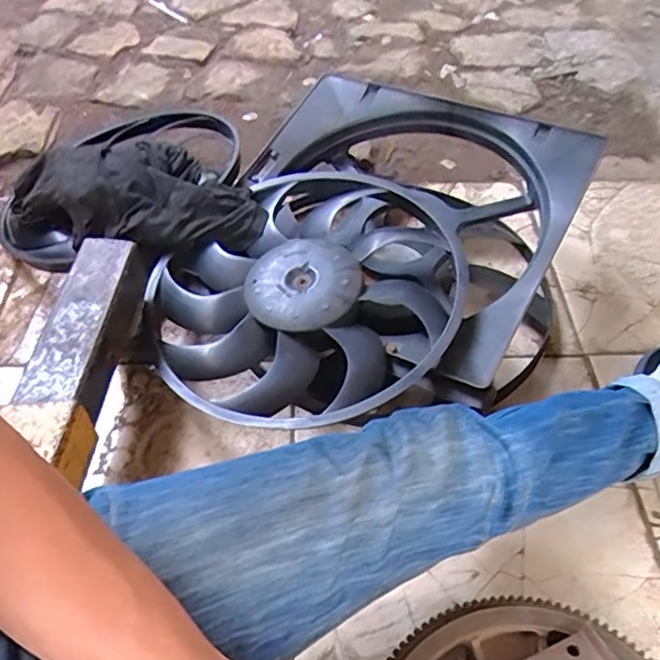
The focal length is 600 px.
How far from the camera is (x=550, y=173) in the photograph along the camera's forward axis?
82.3cm

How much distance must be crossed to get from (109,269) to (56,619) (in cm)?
44.9

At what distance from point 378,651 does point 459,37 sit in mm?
1305

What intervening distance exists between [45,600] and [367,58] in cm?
127.4

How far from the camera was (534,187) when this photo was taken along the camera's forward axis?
84.6 cm

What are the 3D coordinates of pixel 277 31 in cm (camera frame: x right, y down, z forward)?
(-11.6, -66.7, 139.9)

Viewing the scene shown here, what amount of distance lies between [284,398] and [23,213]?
0.52 metres

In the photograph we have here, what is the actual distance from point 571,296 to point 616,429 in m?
0.34

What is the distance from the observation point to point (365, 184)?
85.8cm

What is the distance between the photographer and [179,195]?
84.6 cm

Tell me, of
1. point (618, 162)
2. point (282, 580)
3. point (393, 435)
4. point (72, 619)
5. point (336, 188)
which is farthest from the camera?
point (618, 162)

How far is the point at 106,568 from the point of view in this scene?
0.33 meters

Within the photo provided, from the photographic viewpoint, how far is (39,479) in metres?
0.32

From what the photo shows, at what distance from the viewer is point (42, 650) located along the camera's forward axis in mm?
320

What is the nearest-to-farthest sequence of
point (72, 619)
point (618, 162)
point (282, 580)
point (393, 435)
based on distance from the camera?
point (72, 619), point (282, 580), point (393, 435), point (618, 162)

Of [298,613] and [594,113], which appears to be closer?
[298,613]

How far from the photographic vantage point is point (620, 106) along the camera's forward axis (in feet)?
4.21

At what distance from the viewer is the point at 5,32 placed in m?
1.31

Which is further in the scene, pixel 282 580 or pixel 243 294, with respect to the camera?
pixel 243 294

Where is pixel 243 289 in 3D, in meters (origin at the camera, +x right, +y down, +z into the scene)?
(-0.108, -0.050, 0.771)

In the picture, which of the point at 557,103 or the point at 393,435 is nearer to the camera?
the point at 393,435

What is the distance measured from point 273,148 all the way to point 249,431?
496mm

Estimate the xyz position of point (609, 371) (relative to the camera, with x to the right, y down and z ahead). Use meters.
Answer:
(0.394, 0.059, 0.818)
